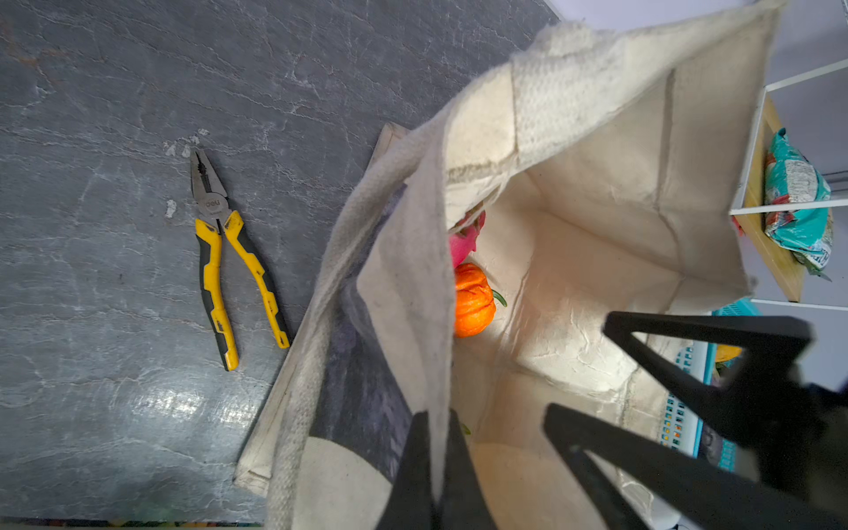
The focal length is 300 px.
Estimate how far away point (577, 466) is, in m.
0.116
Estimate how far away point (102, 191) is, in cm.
23.3
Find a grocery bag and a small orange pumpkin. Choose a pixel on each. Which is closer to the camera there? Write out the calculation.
Grocery bag: pixel (596, 115), depth ≈ 9.5 cm
Small orange pumpkin: pixel (475, 299), depth ≈ 29.8 cm
Compare the depths: 9.5 < 29.8
Closer: grocery bag
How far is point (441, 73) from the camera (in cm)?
37.4
